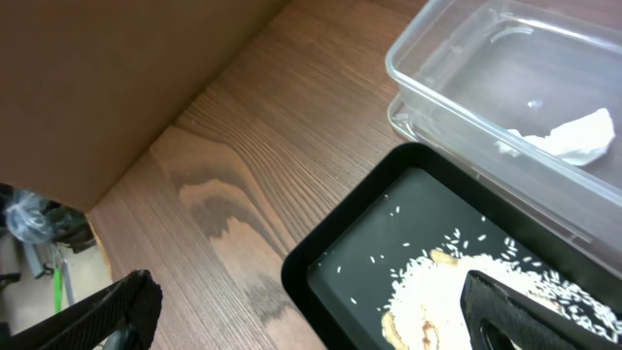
Is the white tissue located at (577, 142) still farther away than 20 centimeters along the line the tool tip is pointing? Answer yes or no.
No
Is the black tray located at (415, 181) still farther away than 10 centimeters along the line the tool tip is pointing? Answer yes or no.
Yes
Is the target, the white tissue located at (577, 142), left or right of where the fingers are?
My answer: right.
Sideways distance, fingertips to the black tray located at (415, 181)?
Should be 10.6 centimeters to the right.
